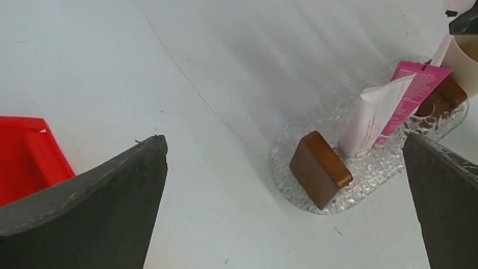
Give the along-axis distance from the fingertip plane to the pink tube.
15 cm.
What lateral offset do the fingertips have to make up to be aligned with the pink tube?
Right: 12 cm.
